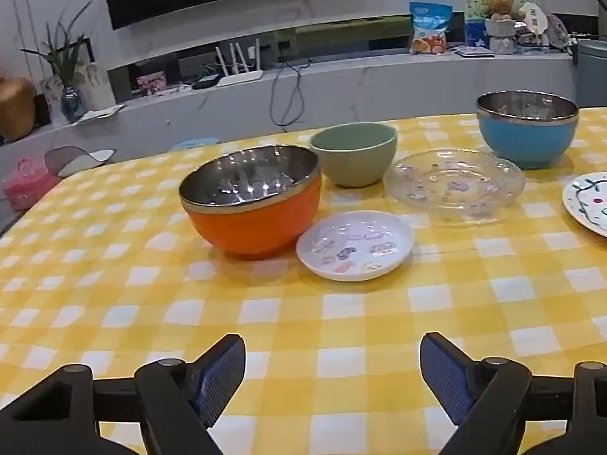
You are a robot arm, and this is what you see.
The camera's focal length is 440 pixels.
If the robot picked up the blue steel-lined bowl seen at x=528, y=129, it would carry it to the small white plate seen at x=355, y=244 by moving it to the left in the frame.
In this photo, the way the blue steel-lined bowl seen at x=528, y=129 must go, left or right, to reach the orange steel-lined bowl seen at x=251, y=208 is left.
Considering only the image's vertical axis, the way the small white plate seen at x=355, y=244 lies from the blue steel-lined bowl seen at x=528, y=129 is down.
